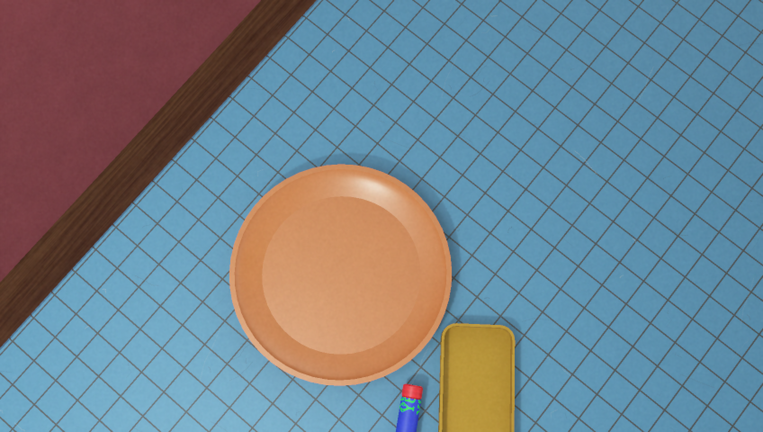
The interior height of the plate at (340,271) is 10 mm.
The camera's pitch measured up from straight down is 11 deg.
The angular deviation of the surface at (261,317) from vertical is 65 deg.
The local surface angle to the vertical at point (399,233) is 90 deg.
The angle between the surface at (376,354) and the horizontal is 24 deg.
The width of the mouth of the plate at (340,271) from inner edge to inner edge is 149 mm.
